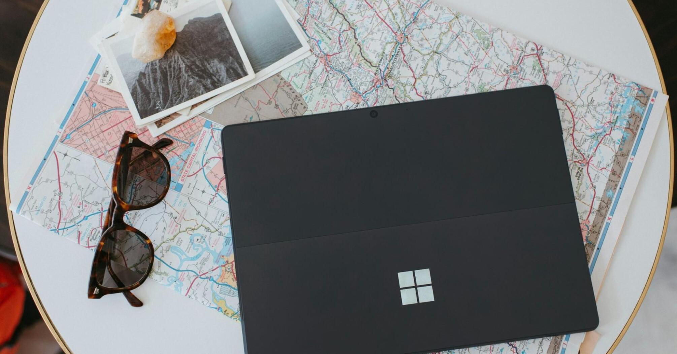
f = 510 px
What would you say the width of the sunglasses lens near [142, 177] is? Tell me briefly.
About 2.0 in.
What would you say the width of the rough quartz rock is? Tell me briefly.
About 1.2 in.
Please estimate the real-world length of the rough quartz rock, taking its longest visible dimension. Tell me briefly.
Around 1.8 in, longest side.
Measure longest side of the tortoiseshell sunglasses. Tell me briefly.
It measures roughly 5.1 in.
